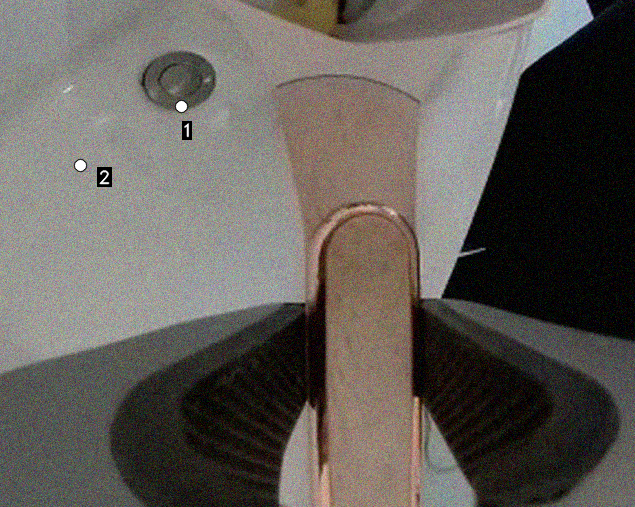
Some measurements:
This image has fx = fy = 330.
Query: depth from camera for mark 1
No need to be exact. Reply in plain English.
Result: 242 millimeters or so.
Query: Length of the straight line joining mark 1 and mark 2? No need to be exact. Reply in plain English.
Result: Straight line: 90 millimeters.
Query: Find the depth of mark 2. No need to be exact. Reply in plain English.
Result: Maybe 216 millimeters.
